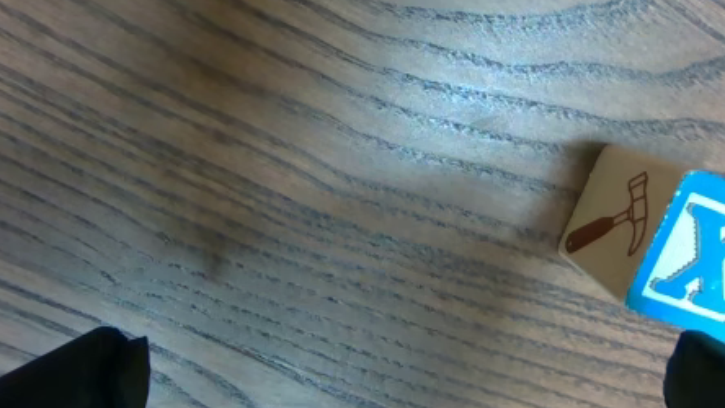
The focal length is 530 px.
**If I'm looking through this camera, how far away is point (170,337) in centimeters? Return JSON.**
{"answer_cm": 13.2}

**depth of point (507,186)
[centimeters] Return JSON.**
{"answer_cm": 12.9}

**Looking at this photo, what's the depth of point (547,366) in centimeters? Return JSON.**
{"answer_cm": 14.4}

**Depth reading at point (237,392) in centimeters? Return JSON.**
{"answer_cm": 13.7}

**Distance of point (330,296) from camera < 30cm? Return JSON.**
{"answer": true}

